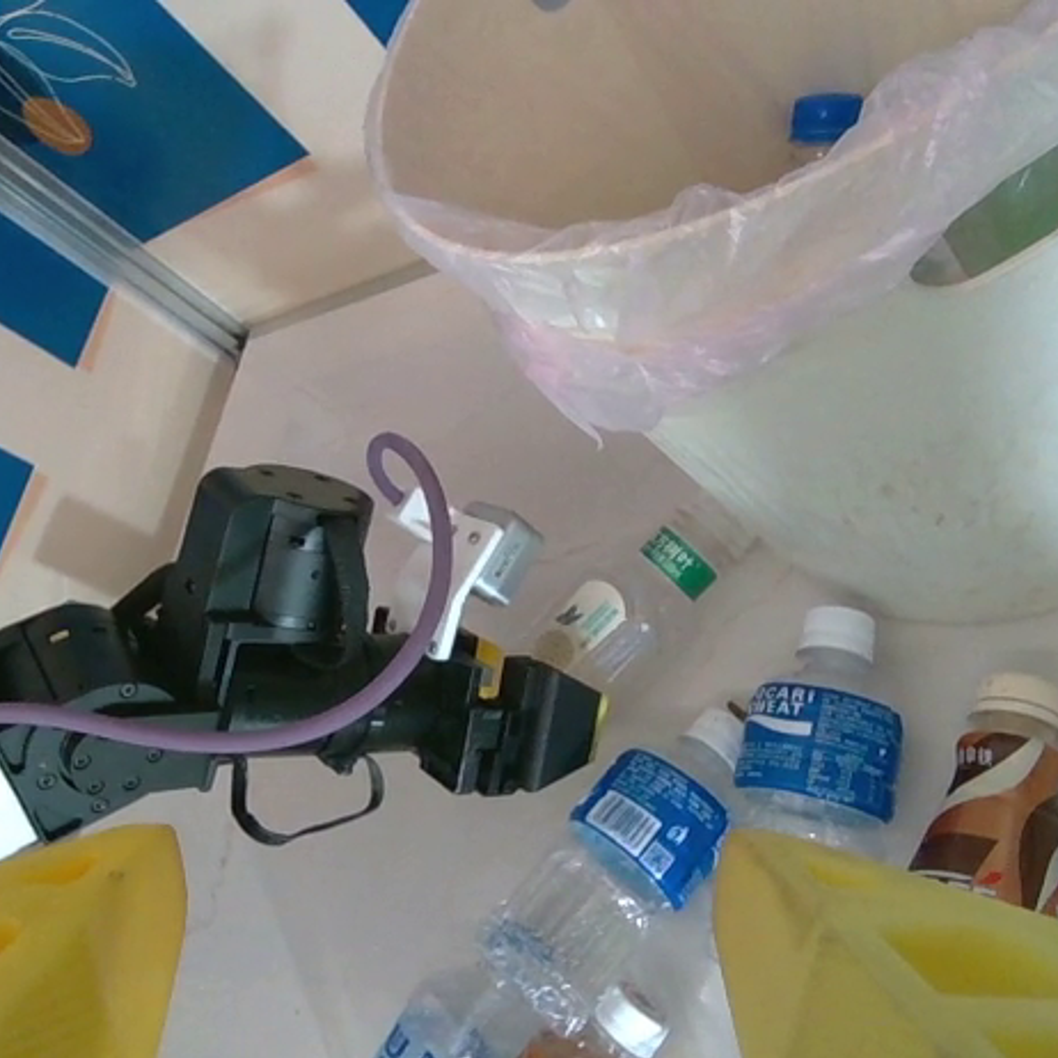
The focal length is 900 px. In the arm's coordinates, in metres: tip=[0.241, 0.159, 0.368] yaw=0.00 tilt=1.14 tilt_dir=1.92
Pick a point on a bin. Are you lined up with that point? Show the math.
Bin: pixel (903, 461)
Going straight down, the gripper lands at: (1016, 1045)
Offset right in the image ≈ 0.038 m (as if seen from straight overhead; perspective puts the point's pixel left of the landing spot)
Offset up in the image ≈ 0.151 m
Image right, in the arm's axes = (cos(yaw), sin(yaw)) = (cos(0.00), sin(0.00)) = (1.000, 0.000)
Image up, in the arm's axes = (-sin(yaw), cos(yaw)) = (0.000, 1.000)
Move = offset right · image right + offset up · image up = 0.038 · (1.000, 0.000) + 0.151 · (0.000, 1.000) = (0.038, 0.151) m
Goal = tip + move = (0.241, 0.159) + (0.038, 0.151) = (0.279, 0.310) m
Length of the move = √(0.038² + 0.151²) = 0.156 m
Lined up (within 0.02 m)? 0.156 ≥ 0.02, so no
